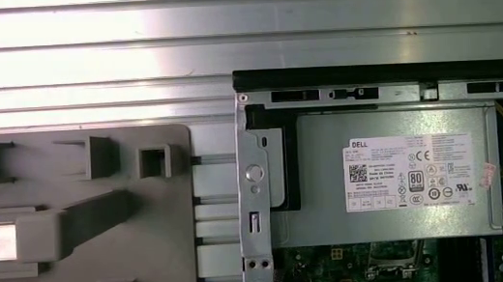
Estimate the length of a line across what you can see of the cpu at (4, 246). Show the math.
Actual span ≈ 3.5 cm
Edge pixels: (4, 223), (4, 260)
Span in the image = 260 - 223 = 37 px
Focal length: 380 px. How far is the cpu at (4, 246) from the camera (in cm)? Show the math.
Depth = focal length · actual span / span in the image = 380 · 3.5 / 37 = 35.9 cm
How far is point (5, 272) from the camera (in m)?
0.355
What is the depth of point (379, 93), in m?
0.216
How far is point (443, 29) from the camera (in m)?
0.392
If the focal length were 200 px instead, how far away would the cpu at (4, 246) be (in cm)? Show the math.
Depth = focal length · actual span / span in the image = 200 · 3.5 / 37 = 18.9 cm
